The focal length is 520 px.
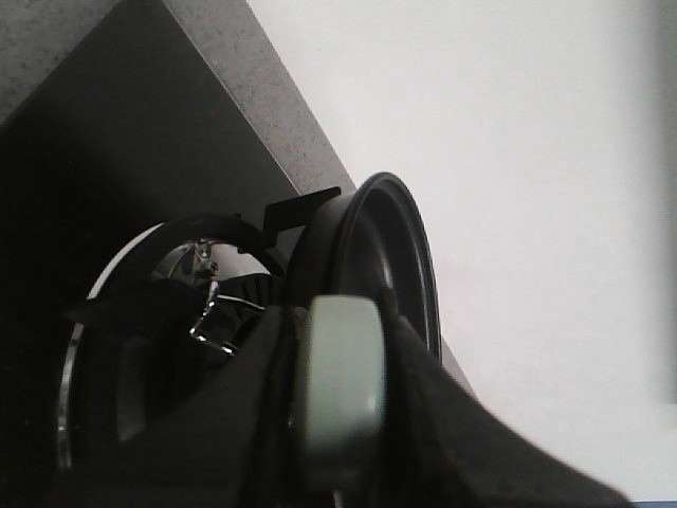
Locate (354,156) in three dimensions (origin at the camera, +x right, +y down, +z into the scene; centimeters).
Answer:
(1.4, -6.9, 47.7)

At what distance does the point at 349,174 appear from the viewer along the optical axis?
49.4cm

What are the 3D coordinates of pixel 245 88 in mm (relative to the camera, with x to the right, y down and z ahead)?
(-64, -98, 358)

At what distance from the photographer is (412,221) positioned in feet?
0.948

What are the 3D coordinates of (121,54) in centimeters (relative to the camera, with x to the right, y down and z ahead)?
(-10.6, -8.5, 25.4)

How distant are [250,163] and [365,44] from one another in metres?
0.142

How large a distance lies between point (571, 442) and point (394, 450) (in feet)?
2.966

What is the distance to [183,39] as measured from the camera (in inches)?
11.93

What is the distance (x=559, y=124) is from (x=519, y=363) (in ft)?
1.271

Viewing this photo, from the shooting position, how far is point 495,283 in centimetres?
58.3

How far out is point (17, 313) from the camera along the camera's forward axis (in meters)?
0.178

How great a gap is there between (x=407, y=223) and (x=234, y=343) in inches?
5.14

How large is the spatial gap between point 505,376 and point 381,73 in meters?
0.495

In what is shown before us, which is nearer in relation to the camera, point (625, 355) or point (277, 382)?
point (277, 382)

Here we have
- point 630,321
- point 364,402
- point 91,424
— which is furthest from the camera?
point 630,321

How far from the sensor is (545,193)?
479mm

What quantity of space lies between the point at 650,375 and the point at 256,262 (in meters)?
0.616

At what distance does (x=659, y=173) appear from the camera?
445mm

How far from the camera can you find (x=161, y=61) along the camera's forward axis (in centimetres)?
28.0

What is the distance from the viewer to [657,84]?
388mm

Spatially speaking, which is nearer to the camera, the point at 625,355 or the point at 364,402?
the point at 364,402

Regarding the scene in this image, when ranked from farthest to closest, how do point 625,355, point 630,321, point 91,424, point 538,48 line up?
point 625,355, point 630,321, point 538,48, point 91,424

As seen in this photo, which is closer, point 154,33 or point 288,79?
point 154,33
